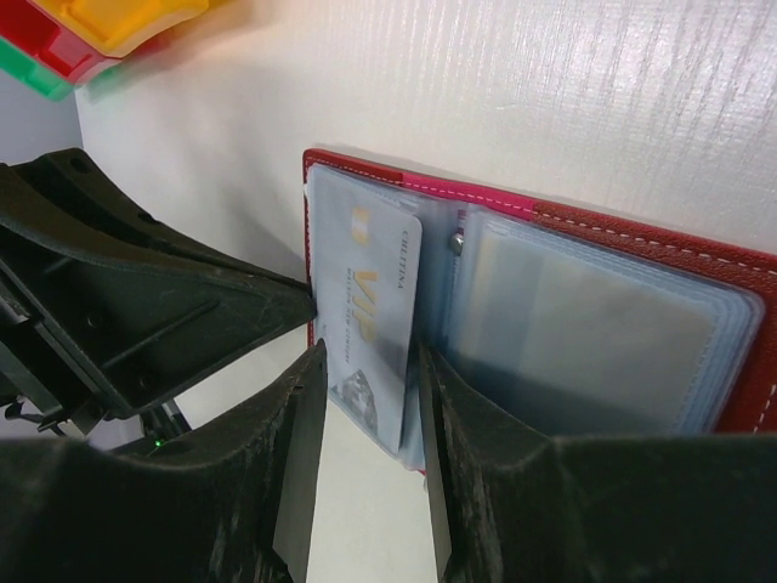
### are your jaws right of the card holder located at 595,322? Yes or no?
no

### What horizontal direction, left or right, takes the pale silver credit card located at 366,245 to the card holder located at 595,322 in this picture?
right

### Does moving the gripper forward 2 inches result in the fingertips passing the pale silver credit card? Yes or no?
yes

